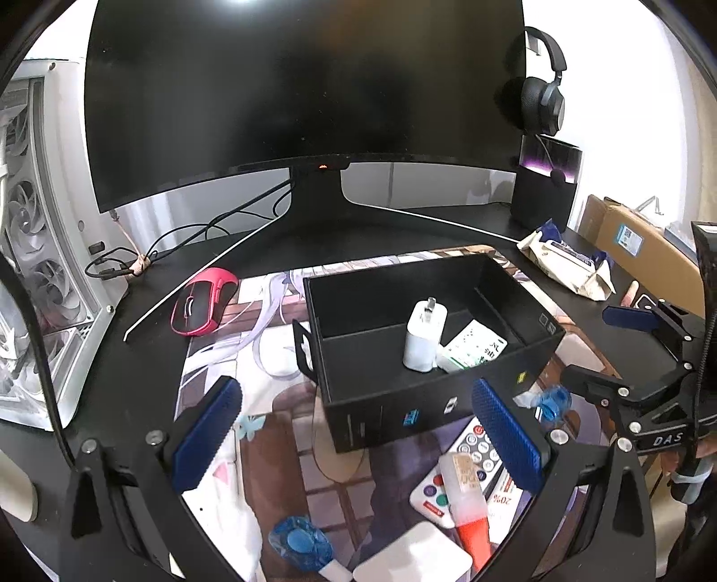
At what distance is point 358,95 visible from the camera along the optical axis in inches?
9.67

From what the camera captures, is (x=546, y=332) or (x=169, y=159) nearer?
(x=546, y=332)

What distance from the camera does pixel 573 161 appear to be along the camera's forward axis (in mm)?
352

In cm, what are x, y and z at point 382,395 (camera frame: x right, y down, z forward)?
(1.3, 4.9, 13.1)

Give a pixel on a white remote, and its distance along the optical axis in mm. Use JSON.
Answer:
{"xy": [429, 494], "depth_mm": 138}

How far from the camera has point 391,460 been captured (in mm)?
166

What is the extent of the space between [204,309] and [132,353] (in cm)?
11.8

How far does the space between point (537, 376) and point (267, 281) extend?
0.318 metres

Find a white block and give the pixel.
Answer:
(412,560)

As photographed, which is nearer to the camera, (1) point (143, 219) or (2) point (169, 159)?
(2) point (169, 159)

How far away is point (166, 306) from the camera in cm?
29.9

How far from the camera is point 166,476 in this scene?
0.146 ft

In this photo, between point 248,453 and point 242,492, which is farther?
point 248,453

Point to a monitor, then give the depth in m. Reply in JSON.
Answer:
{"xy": [305, 90], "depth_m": 0.229}

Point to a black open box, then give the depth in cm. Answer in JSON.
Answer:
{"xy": [529, 358], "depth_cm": 15.7}

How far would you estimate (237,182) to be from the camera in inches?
17.51

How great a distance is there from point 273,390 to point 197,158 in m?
0.257

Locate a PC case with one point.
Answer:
(41, 251)

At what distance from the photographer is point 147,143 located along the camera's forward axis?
20.5cm

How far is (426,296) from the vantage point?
255 millimetres

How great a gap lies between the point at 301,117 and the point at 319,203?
21.3 cm

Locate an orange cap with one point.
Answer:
[474,540]

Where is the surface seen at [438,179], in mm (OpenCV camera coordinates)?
(177, -257, 539)
